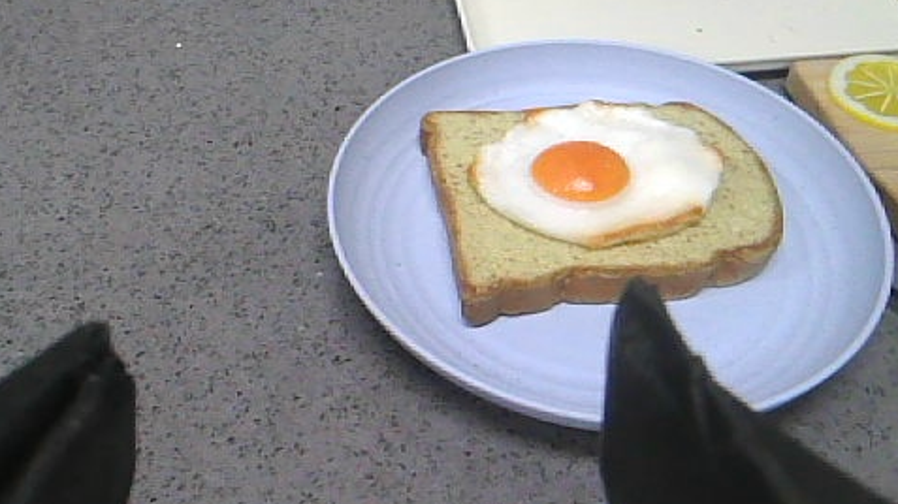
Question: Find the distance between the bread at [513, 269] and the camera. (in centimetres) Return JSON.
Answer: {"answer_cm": 36}

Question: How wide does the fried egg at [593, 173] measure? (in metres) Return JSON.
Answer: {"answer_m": 0.10}

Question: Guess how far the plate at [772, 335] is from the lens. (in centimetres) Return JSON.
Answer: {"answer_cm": 35}

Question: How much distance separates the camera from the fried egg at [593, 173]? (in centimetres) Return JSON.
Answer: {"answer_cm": 38}

